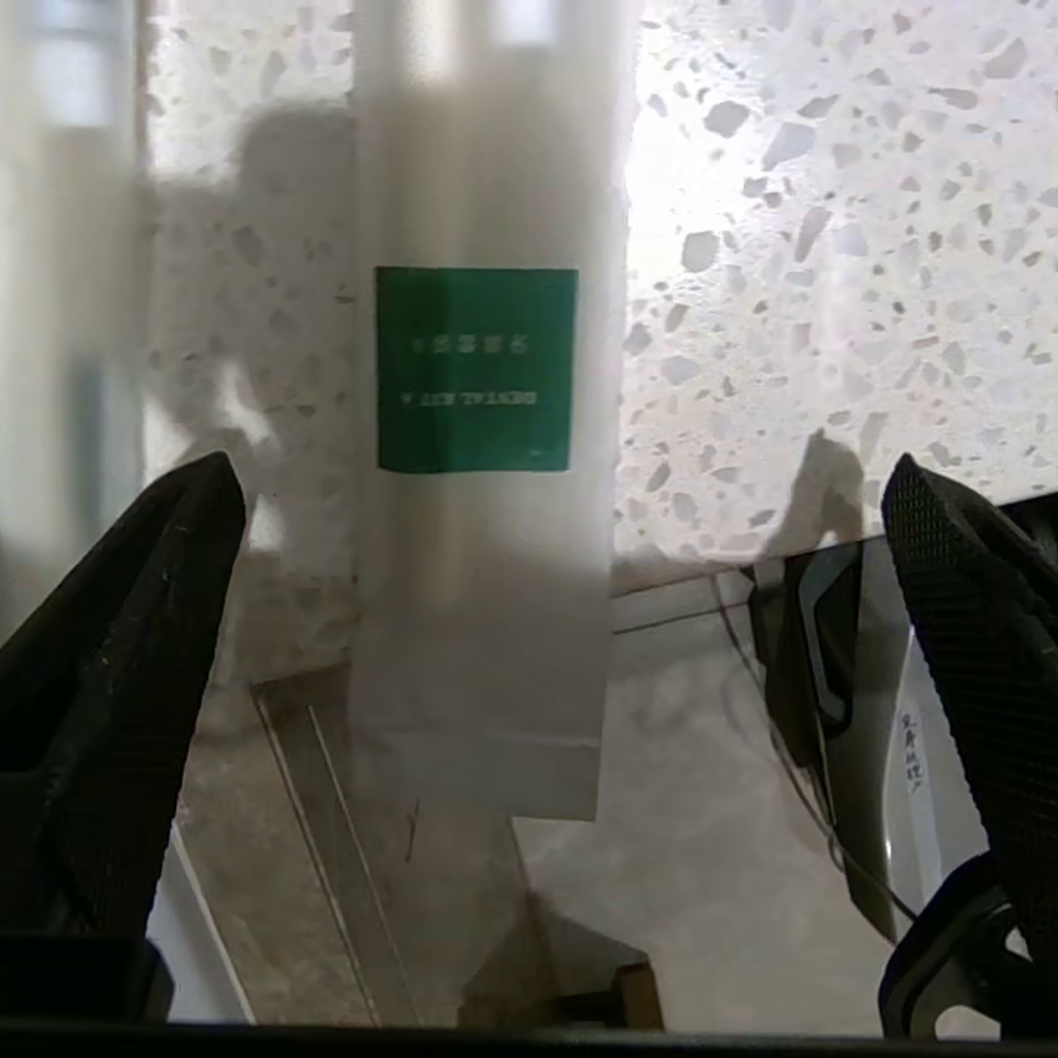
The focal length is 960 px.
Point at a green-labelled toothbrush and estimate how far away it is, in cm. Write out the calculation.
Pixel: (473, 369)
Edge pixels: (370, 404), (617, 408)
Size in the image = √((617 - 370)² + (408 - 404)²) = 247 px
Physical size ≈ 3.5 cm
Distance = focal length · physical size / size in the image = 960 · 3.5 / 247 = 13.6 cm
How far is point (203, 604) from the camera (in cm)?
10.8
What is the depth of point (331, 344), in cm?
14.2
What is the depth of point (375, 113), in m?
0.13
